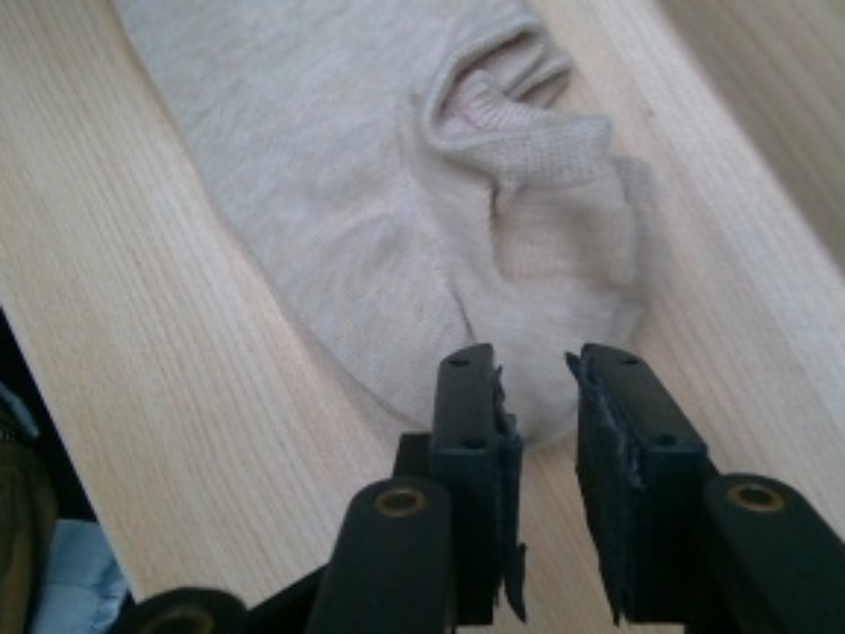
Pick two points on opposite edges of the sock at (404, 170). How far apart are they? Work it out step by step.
Actual span: about 8.9 cm
Edges: (262, 272), (566, 56)
Apparent span = sqrt((566 - 262)^2 + (272 - 56)^2) = 373 px
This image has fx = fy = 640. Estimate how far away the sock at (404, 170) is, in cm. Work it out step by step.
Depth = focal length * actual span / apparent span = 640 * 8.9 / 373 = 15.3 cm
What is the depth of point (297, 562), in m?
0.14
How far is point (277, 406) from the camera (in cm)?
14.9
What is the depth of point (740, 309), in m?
0.14
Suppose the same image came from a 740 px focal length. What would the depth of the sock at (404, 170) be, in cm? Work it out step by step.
Depth = focal length * actual span / apparent span = 740 * 8.9 / 373 = 17.7 cm
